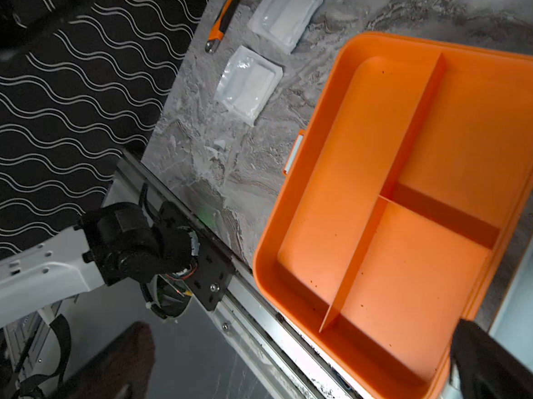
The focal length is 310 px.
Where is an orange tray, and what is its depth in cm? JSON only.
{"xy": [436, 122], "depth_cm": 23.0}
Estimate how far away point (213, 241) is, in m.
0.470
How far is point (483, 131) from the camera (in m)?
0.212
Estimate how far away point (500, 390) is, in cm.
7.4
